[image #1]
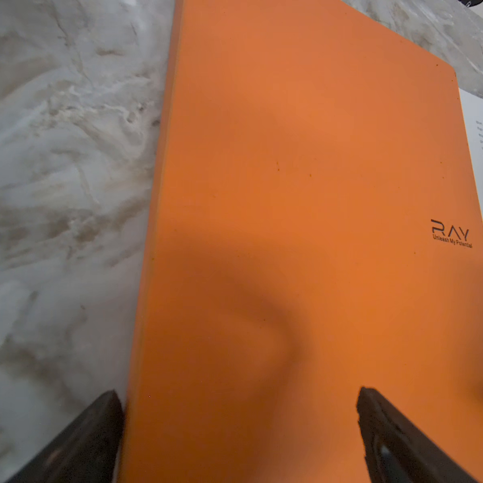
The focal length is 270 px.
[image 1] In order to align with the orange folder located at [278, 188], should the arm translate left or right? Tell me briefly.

From what I can see, right.

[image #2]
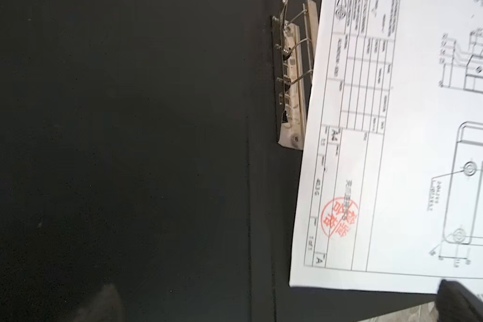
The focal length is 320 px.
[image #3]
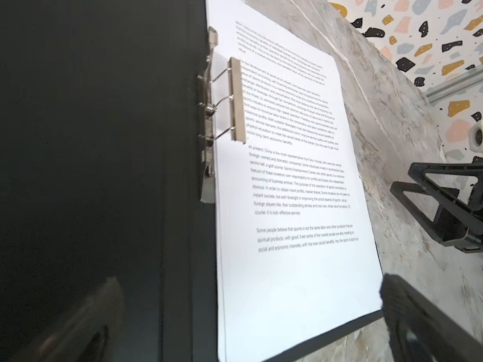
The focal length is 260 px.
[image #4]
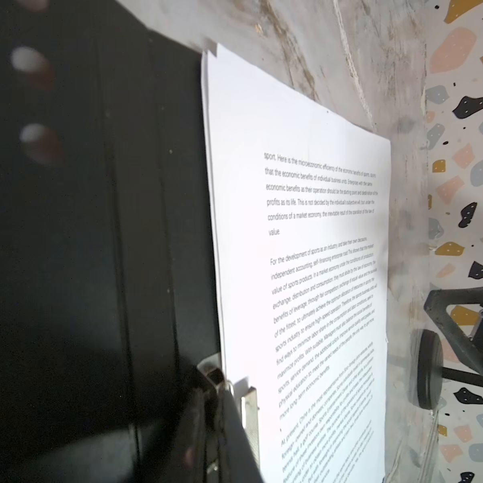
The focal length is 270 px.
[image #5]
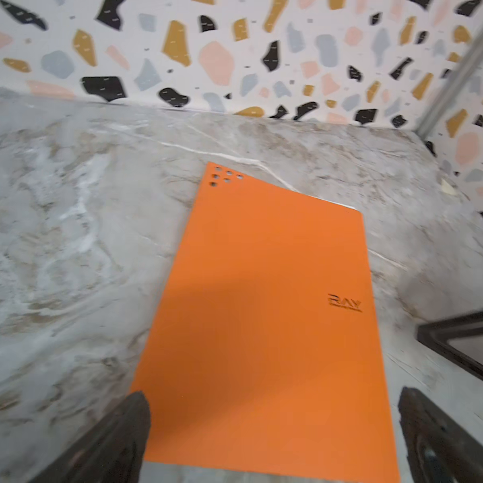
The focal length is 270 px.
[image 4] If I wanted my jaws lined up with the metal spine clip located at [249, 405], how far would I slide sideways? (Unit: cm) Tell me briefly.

Roughly 1.7 cm to the right for the metal spine clip located at [249, 405].

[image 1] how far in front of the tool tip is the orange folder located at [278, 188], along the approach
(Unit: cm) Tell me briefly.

Around 7.0 cm to go.

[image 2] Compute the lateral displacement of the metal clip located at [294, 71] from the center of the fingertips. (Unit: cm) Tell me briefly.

I'd say 1.3 cm to the right.

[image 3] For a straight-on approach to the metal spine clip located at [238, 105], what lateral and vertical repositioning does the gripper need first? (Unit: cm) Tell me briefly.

0.8 cm to the left and 2.2 cm up should do it.

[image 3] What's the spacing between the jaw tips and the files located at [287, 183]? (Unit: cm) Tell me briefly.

It's 15.0 cm.

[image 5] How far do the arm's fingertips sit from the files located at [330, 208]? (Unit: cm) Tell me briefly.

Close to 33.3 cm.

